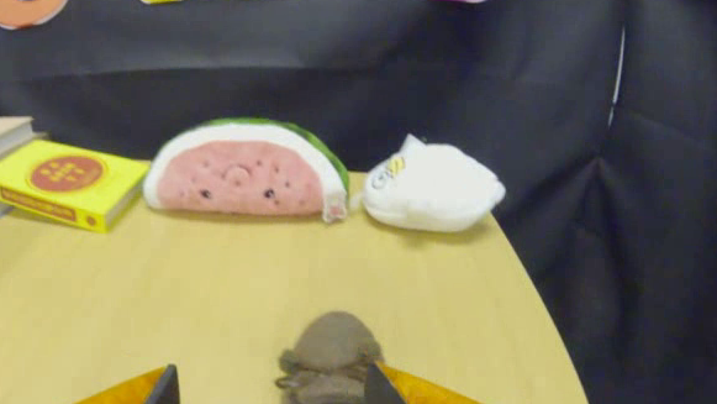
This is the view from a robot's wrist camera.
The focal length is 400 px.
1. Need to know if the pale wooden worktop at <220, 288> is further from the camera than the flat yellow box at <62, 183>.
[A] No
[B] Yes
A
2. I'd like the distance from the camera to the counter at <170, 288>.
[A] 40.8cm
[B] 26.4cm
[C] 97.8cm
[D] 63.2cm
A
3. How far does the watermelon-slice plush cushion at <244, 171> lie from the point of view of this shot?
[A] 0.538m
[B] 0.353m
A
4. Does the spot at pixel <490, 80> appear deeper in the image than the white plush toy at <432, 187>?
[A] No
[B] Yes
B
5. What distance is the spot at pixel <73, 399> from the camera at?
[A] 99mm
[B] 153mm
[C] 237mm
C
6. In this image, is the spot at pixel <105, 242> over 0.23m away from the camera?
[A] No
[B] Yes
B
